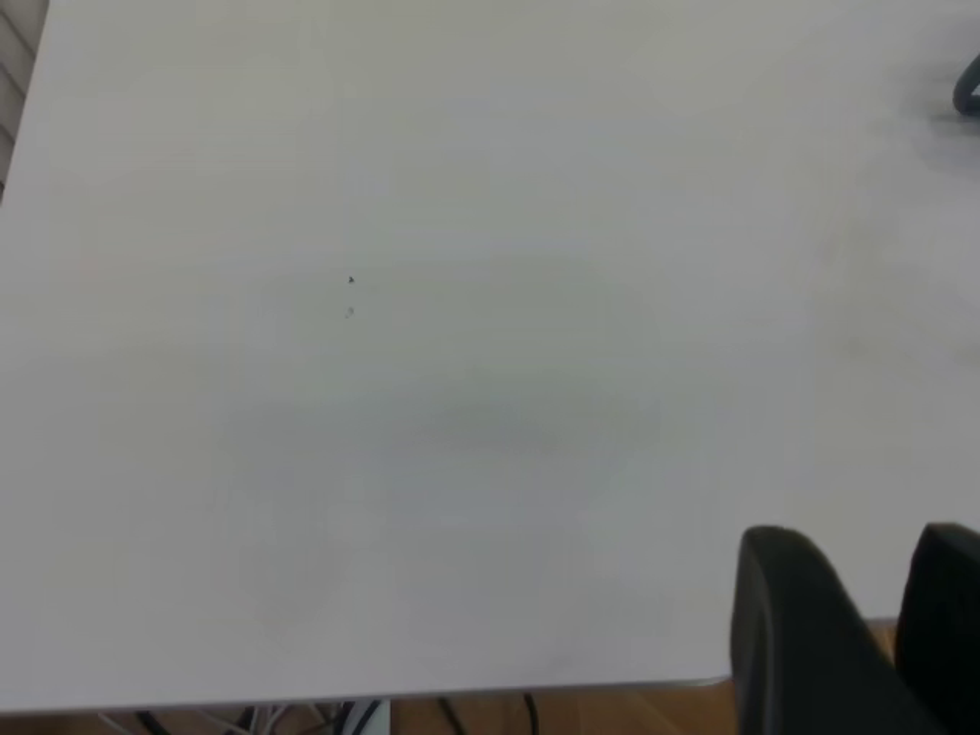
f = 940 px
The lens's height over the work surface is 0.459m.
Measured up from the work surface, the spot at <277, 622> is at 0.000m.
